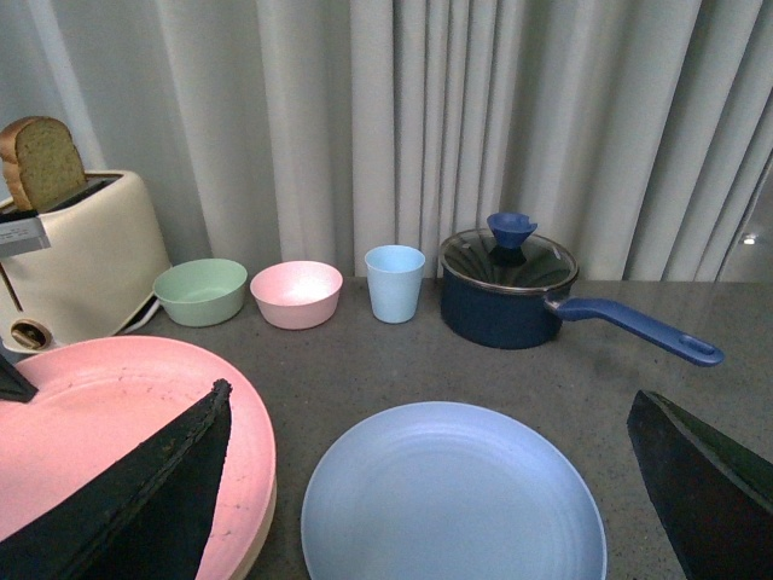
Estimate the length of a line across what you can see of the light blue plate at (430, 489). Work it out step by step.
True size ≈ 22.0 cm
Opposite edges: (307, 491), (588, 491)
Apparent size = 588 - 307 = 281 px
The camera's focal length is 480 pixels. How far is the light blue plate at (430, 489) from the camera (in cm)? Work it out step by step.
Distance = focal length · true size / apparent size = 480 · 22.0 / 281 = 37.6 cm
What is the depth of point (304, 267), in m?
0.666
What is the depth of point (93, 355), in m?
0.390
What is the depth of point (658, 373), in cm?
53.4
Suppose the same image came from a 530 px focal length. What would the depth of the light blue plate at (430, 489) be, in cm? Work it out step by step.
Distance = focal length · true size / apparent size = 530 · 22.0 / 281 = 41.5 cm
